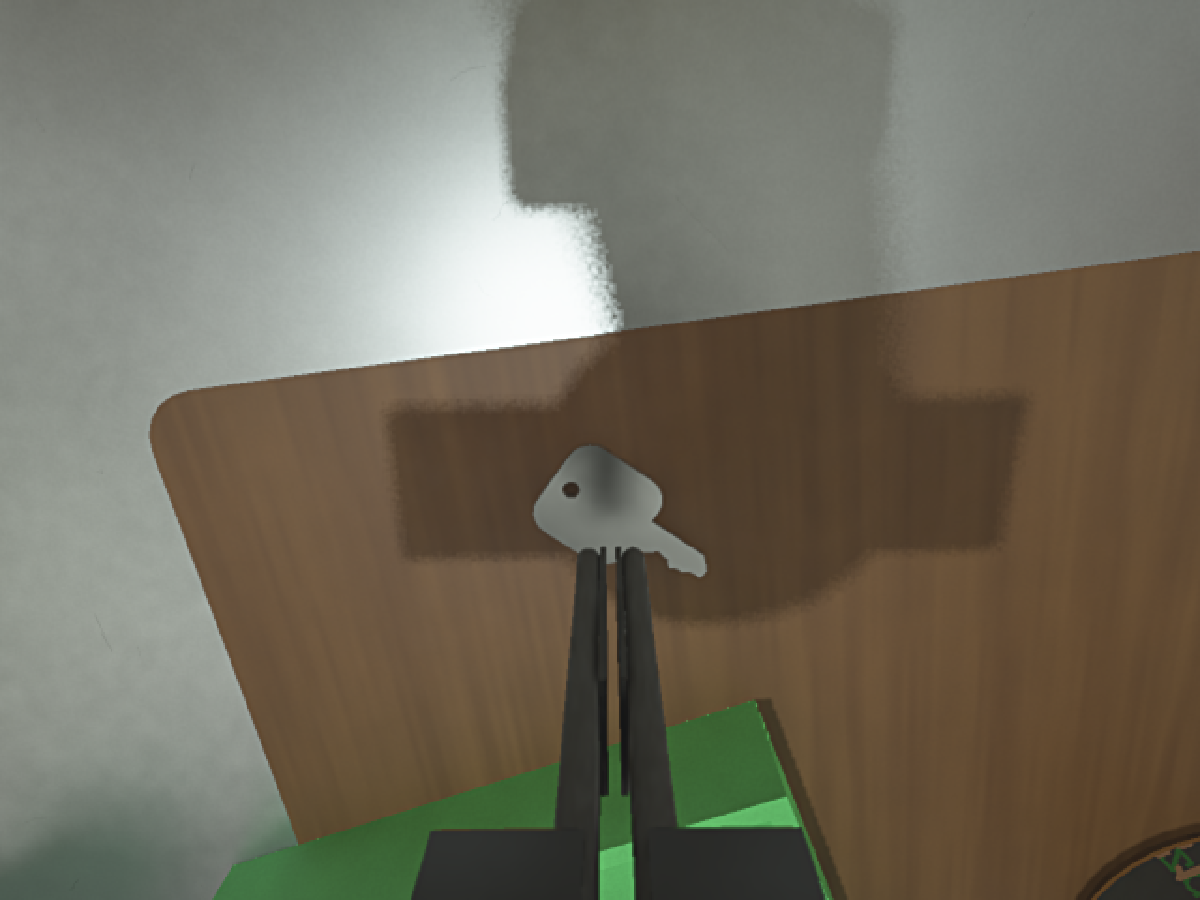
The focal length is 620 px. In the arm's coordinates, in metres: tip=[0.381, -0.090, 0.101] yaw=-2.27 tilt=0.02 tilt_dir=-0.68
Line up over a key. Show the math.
Key: at (610, 509)
Going straight down, the gripper lands at: (610, 523)
Error right in the picture: about 0.000 m
Error up in the picture: about 0.004 m
Picture right, in the arm's axes = (cos(yaw), sin(yaw)) = (cos(-2.27), sin(-2.27)) = (-0.644, -0.765)
Picture up, in the arm's axes = (-sin(yaw), cos(yaw)) = (0.765, -0.644)
Move = error right * picture right + error up * picture up = 0.000 * (-0.644, -0.765) + 0.004 * (0.765, -0.644) = (0.003, -0.003) m
Goal = tip + move = (0.381, -0.090) + (0.003, -0.003) = (0.384, -0.093) m
Length of the move = sqrt(0.003^2 + (-0.003)^2) = 0.004 m
Lined up before moving (within 0.02 m)? 0.004 < 0.02, so yes
